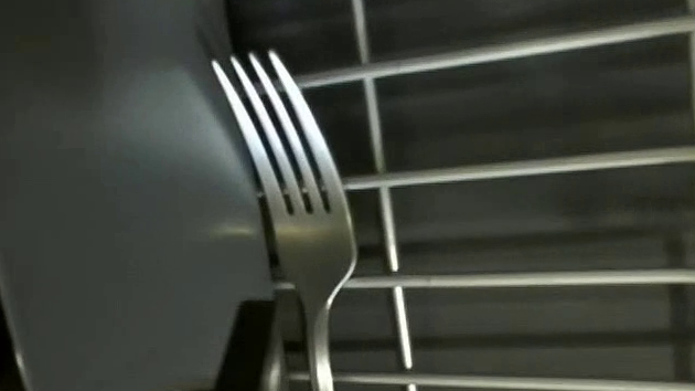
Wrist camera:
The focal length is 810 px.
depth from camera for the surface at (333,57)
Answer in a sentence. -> Relative to the camera, the surface at (333,57) sits at a depth of 242 millimetres.
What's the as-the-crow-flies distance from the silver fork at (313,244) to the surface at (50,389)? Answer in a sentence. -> From the silver fork at (313,244) to the surface at (50,389) it is 97 millimetres.
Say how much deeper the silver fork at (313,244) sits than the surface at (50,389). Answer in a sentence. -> The extra depth of the silver fork at (313,244) over the surface at (50,389) is 76 millimetres.
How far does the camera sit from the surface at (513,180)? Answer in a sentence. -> Seen from the camera, the surface at (513,180) lies at a depth of 234 millimetres.
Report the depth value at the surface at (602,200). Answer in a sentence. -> The surface at (602,200) lies at roughly 227 millimetres from the camera.
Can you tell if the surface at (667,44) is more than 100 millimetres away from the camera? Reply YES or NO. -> YES
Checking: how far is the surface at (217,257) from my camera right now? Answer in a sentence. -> The camera sees the surface at (217,257) at a depth of 238 millimetres.
